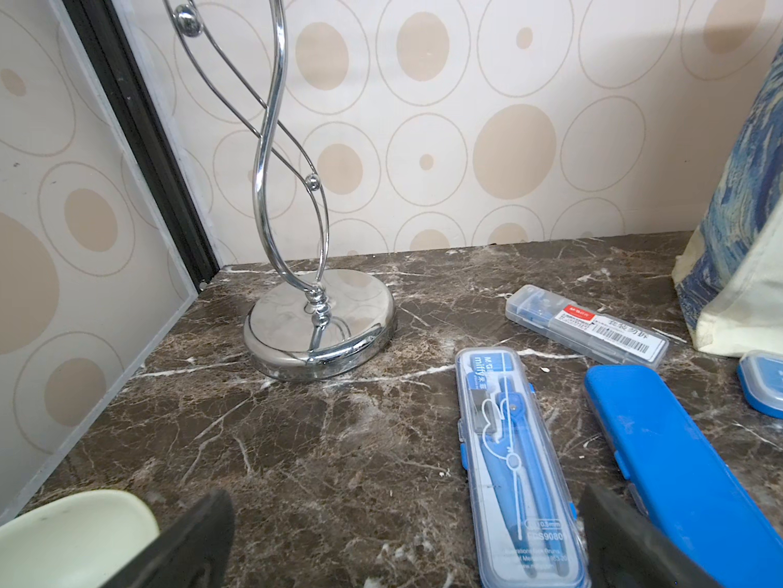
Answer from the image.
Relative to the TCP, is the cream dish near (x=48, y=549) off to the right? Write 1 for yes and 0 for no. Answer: 0
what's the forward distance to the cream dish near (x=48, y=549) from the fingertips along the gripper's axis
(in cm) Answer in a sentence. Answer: To be level with the cream dish near (x=48, y=549), the gripper must still advance 3 centimeters.
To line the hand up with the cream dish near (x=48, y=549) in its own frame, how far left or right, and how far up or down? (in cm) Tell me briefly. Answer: The gripper should go 16 centimeters left and 7 centimeters down.
